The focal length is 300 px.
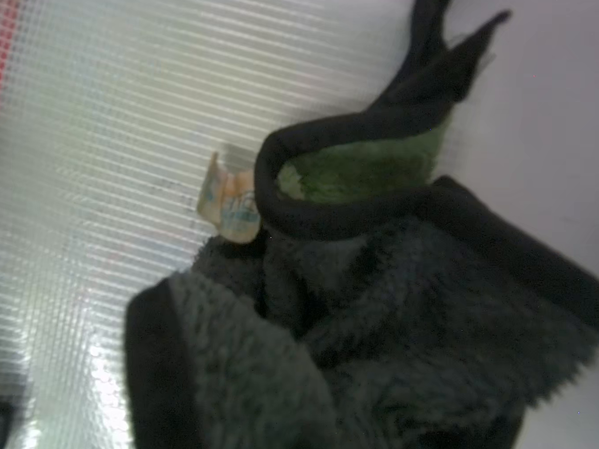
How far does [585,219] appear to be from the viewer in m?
0.111

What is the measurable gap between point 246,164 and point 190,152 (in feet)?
0.065

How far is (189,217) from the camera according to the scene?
0.327 feet

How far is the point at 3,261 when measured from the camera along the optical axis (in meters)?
0.092

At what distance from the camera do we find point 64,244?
0.311ft

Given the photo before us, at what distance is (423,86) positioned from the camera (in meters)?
0.099

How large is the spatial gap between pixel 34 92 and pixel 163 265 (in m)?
0.075

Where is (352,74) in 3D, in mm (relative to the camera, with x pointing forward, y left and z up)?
(102, -17, 47)

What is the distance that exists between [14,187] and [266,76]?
0.097 metres

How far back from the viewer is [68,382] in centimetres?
9.7

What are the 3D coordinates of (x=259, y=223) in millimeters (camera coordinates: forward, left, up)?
(97, 14, 0)

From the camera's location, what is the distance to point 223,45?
9.8 centimetres

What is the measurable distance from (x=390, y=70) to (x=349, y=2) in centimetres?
2.5

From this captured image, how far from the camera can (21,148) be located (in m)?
0.092
